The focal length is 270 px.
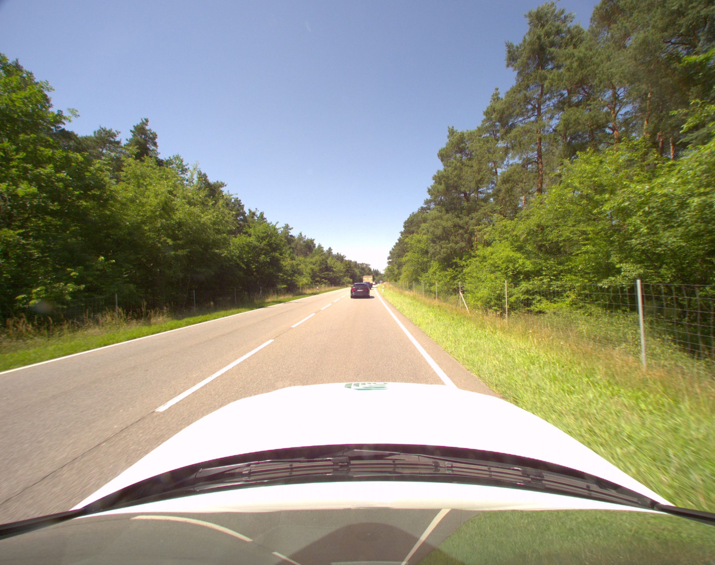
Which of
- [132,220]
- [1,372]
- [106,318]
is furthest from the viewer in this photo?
[132,220]

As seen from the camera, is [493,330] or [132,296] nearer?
[493,330]

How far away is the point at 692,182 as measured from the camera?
601 centimetres

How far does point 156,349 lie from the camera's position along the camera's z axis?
639cm

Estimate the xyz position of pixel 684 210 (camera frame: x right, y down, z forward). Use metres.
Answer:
(5.82, -1.26, 4.83)

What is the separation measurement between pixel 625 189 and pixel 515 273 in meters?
11.9

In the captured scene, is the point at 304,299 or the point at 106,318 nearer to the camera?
the point at 106,318

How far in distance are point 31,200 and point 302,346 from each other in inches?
463

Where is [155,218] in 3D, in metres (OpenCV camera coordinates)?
(-11.37, -3.40, 14.67)

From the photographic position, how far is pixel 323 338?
24.2 feet

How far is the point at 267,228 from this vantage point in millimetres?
33656

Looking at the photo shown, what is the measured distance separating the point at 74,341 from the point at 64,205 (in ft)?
22.1

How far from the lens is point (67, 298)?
397 inches

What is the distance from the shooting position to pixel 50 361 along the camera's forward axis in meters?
5.54

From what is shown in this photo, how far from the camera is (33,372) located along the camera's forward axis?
4846mm

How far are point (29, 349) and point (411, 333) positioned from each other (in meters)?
9.58

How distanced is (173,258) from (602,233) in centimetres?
2103

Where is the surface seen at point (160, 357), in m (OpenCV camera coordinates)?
(-4.26, 1.59, 5.64)

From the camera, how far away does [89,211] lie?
13.1 m

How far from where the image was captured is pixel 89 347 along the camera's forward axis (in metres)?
6.66

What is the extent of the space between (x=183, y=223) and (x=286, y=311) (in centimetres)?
750

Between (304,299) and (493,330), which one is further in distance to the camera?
(304,299)

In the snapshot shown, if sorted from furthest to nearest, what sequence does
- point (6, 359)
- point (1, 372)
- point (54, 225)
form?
point (54, 225), point (6, 359), point (1, 372)
